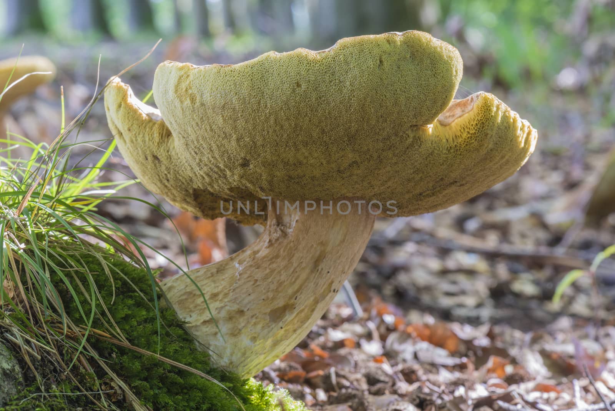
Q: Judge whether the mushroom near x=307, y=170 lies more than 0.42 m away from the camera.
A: No.
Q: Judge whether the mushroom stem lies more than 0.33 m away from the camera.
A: No.
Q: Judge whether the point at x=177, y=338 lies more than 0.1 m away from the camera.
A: Yes.
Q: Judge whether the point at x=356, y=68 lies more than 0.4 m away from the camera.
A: No.
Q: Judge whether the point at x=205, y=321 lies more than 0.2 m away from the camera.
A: Yes.
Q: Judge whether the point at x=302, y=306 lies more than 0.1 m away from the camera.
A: Yes.
